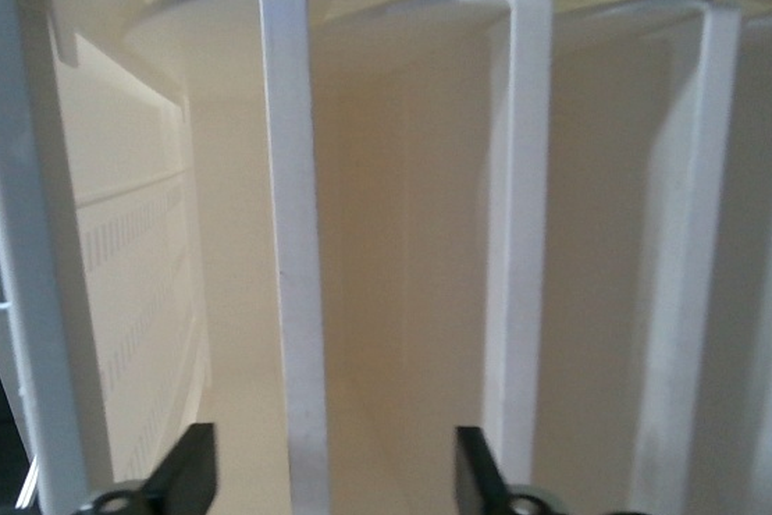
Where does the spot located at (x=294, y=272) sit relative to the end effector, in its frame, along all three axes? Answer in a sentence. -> The hand-frame displacement from the fingertips to the spot located at (x=294, y=272) is 0.9 cm to the left, 6.1 cm up and 1.8 cm back.
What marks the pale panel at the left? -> It has rows of short, parallel slot-like marks.
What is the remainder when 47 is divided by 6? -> The remainder is 5.
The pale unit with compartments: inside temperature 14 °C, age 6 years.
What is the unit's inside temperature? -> The unit's inside temperature is 14 °C.
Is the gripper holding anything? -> No, the black gripper fingers are open and holding nothing.
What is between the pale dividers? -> Empty compartments
